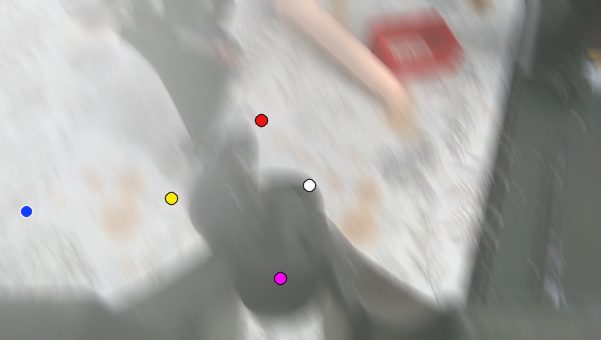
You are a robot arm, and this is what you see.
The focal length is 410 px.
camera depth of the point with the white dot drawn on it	13.3 centimetres
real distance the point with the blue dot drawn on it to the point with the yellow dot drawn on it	14.4 centimetres
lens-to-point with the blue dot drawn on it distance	39.7 centimetres
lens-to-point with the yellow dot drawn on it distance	41.5 centimetres
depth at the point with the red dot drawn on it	47.2 centimetres
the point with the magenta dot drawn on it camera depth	9.5 centimetres
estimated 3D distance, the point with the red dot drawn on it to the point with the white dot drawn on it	34.8 centimetres
